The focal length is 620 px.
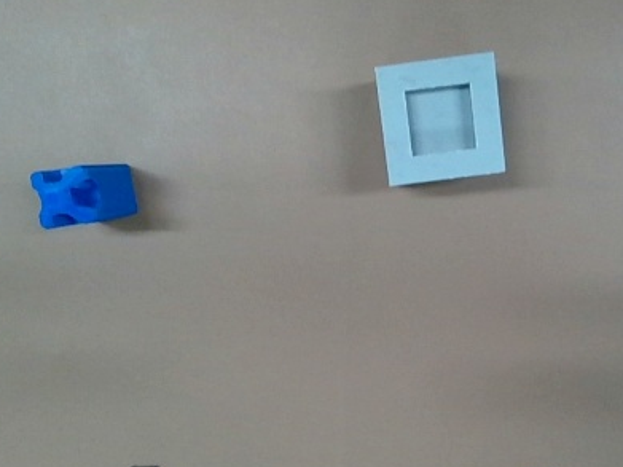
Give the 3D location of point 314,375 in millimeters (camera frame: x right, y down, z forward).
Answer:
(4, 134, 580)

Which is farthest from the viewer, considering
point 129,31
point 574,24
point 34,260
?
point 34,260

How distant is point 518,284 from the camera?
1.784ft

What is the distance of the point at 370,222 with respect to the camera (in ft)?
1.826

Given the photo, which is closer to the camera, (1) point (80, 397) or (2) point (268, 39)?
(2) point (268, 39)

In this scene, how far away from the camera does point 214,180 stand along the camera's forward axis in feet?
1.875

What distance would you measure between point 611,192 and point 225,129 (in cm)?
35.0

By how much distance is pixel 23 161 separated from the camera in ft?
1.947

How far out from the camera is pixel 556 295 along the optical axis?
54.0cm

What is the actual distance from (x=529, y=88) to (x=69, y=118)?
1.345 ft

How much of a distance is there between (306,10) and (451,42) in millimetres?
128

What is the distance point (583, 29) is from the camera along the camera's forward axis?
1.678 ft

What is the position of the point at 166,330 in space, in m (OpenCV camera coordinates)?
(-0.134, 0.092, 0.594)

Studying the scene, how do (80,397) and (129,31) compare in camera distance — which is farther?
(80,397)

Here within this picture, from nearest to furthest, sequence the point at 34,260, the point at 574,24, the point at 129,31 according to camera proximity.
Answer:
1. the point at 574,24
2. the point at 129,31
3. the point at 34,260

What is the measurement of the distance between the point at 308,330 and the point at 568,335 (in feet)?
0.795

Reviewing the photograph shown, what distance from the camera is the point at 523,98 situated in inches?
20.68

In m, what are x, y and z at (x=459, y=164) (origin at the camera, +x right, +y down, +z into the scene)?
(0.114, -0.053, 0.466)

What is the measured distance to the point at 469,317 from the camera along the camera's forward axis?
0.554 metres

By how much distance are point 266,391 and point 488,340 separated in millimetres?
215

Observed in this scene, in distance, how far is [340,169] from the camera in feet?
1.820

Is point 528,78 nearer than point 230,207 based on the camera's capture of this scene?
Yes

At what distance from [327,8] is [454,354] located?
1.083 ft
